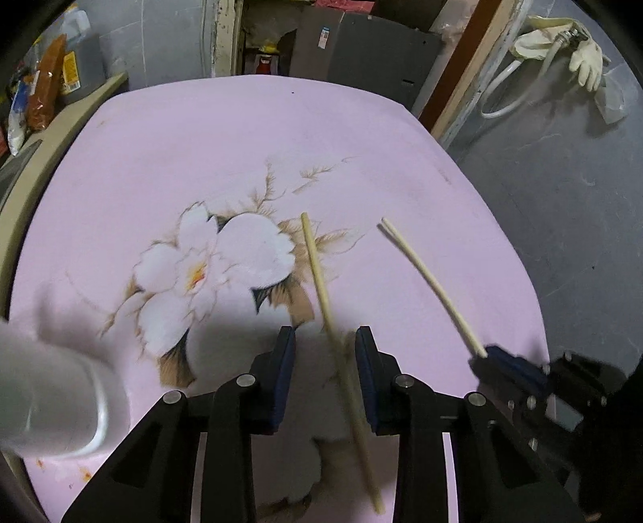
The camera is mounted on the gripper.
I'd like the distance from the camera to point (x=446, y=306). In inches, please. 6.0in
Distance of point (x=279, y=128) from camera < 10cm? no
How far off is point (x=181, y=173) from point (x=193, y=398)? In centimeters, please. 15.7cm
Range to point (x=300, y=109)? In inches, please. 8.7in
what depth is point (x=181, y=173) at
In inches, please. 6.0in
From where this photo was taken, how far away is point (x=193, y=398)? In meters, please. 0.071m
